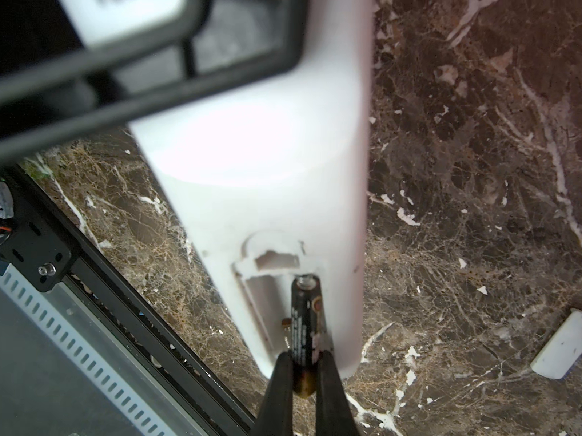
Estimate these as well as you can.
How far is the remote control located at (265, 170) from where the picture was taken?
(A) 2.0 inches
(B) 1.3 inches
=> (A) 2.0 inches
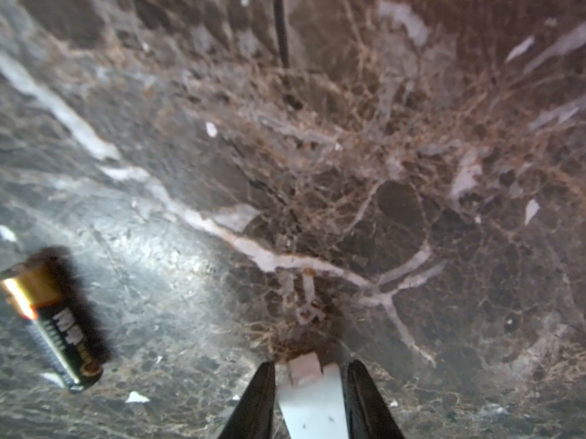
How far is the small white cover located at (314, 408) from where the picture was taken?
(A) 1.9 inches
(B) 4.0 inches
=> (B) 4.0 inches
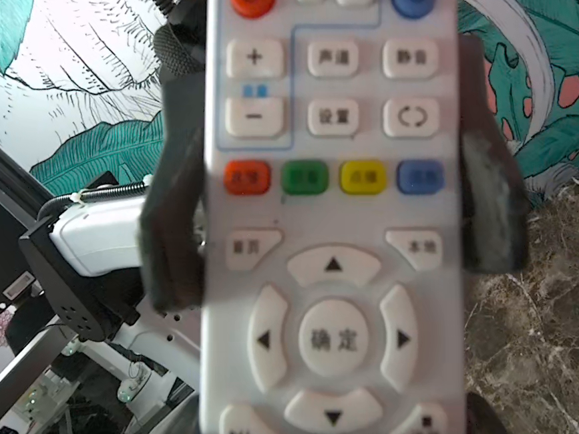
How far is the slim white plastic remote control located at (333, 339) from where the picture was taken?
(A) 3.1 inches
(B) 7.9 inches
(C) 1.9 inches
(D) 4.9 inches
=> (A) 3.1 inches
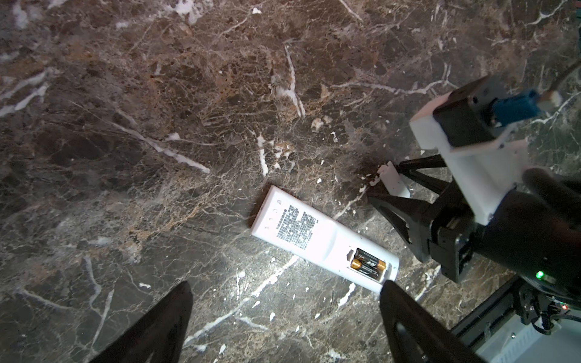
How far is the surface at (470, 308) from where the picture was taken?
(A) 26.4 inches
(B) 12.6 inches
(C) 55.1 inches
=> (B) 12.6 inches
